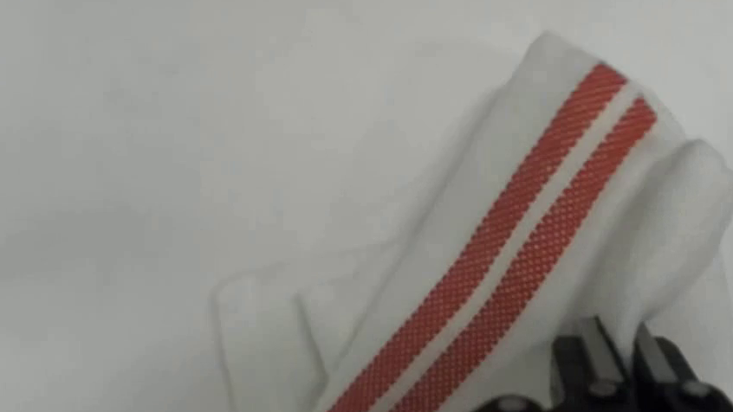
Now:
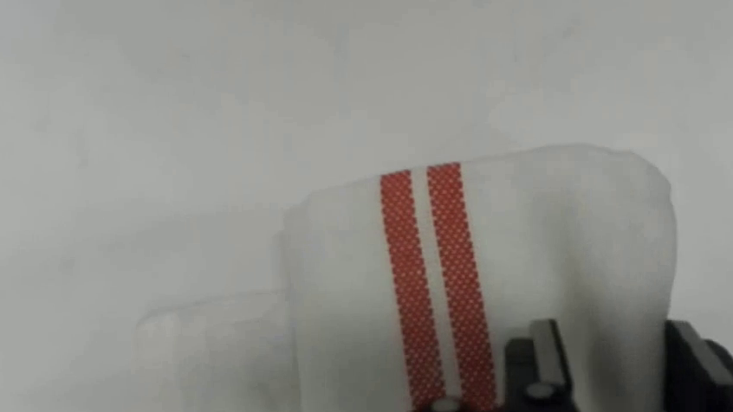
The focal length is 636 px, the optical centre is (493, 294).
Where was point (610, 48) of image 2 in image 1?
[626, 6]
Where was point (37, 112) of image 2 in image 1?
[35, 129]
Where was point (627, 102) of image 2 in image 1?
[650, 56]
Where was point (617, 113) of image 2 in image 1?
[642, 68]
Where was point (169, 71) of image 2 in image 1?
[178, 71]
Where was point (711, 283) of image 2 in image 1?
out of view
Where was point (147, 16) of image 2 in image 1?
[144, 15]
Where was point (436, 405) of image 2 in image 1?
on the gripper
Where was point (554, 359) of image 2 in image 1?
on the gripper
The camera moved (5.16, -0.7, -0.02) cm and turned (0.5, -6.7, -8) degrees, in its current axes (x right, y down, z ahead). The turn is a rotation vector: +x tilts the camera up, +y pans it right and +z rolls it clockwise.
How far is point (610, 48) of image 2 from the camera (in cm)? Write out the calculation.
In image 1: (626, 6)
Lens distortion: small
With the camera's turn undone = (626, 6) rotated by (-0.5, 6.7, 8) degrees = (745, 30)
Shift in x = 745 - 610 = 135 px
Pixels from centre = 745 - 493 = 252 px
Depth = (focal length * move right - pixels from centre * move ahead) / shift = (636 * 5.16 - 252 * (-0.02)) / 135 = (3281.76 - (-5.04)) / 135 = 3286.8 / 135 = 24.3 cm
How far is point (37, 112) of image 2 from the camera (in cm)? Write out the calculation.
In image 1: (35, 129)
Lens distortion: small
With the camera's turn undone = (35, 129) rotated by (-0.5, 6.7, 8) degrees = (165, 93)
Shift in x = 165 - 37 = 128 px
Pixels from centre = 165 - 493 = -328 px
Depth = (focal length * move right - pixels from centre * move ahead) / shift = (636 * 5.16 - (-328) * (-0.02)) / 128 = (3281.76 - 6.56) / 128 = 3275.2 / 128 = 25.6 cm
